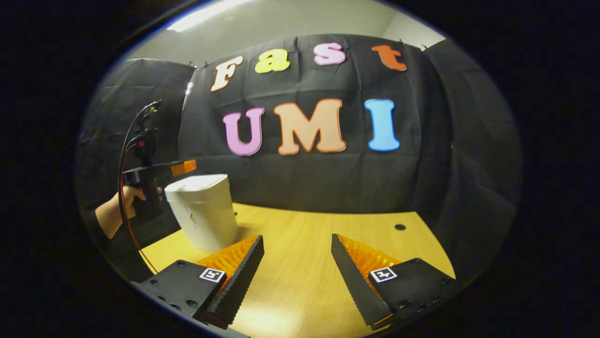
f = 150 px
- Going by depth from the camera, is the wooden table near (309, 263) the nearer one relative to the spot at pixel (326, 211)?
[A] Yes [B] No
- [A] Yes
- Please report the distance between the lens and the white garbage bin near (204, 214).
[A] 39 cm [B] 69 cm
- [A] 39 cm
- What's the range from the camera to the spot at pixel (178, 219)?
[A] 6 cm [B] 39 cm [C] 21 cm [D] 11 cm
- [B] 39 cm
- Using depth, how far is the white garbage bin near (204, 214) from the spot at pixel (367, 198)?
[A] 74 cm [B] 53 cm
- [A] 74 cm
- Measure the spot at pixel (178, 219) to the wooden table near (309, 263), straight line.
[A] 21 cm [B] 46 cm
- [B] 46 cm
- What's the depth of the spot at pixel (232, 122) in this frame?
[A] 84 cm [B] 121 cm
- [A] 84 cm
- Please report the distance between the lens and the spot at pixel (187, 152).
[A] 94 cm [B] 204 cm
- [A] 94 cm
